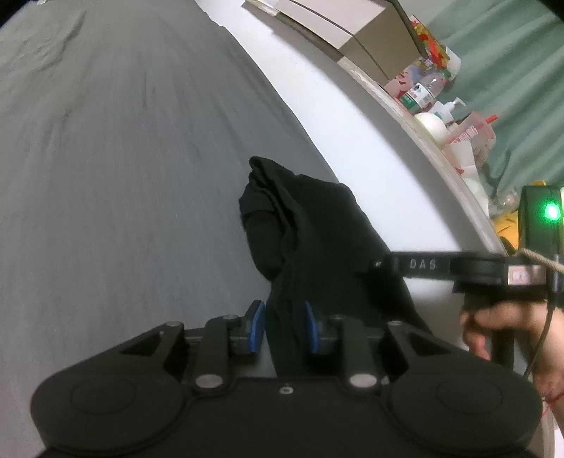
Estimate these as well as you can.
Input: What distance separates the cardboard box at 356,35 from the camera? No need to be exact. Answer in a sentence.
Output: Its depth is about 32 centimeters.
Input: How much distance separates the camera from the grey bed sheet at 123,158? No need to be exact. Tell me briefly.
Output: Estimated at 16 centimeters.
Input: What is the distance between the grey bed sheet at 123,158 and the point at 155,211, measured point to point? No need to be exact. Answer in a sentence.
Output: It comes to 5 centimeters.
Input: Which of these is closer to the viewer: the point at 140,417 or the pump bottle at 449,109? Answer in a sentence.
Output: The point at 140,417 is closer to the camera.
Input: Under 20 centimeters from the camera, the point at 155,211?
Output: yes
Input: What margin of depth does the point at 176,34 have over the point at 69,173? No need to be exact. Tell me briefly.
Output: Approximately 24 centimeters.
Input: Which is farther out, the point at 182,272 or the point at 289,102? Tell me briefly.
Output: The point at 289,102.
